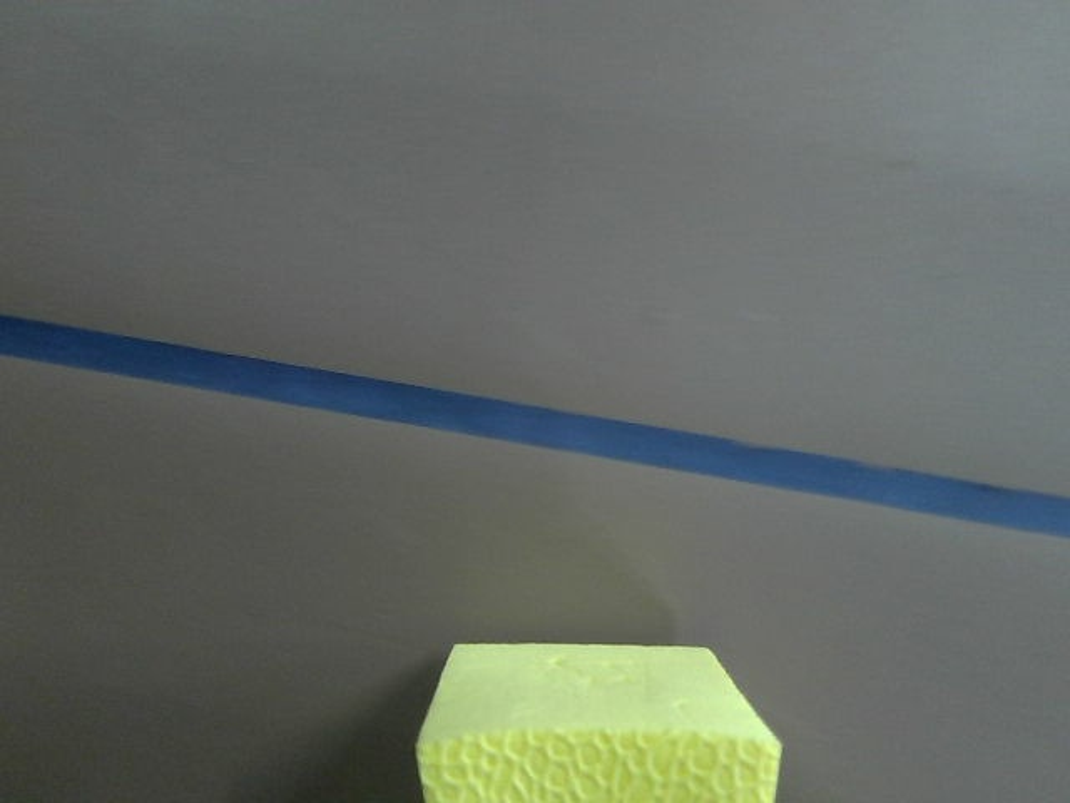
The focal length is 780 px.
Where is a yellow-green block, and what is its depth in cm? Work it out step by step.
Pixel: (532, 723)
Edge pixels: (425, 723), (763, 723)
Span in pixels = 763 - 425 = 338 px
True span ≈ 5.9 cm
Depth = focal length * true span / span in pixels = 780 * 5.9 / 338 = 13.6 cm
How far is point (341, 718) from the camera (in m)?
0.190
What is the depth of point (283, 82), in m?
0.195
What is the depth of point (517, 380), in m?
0.194
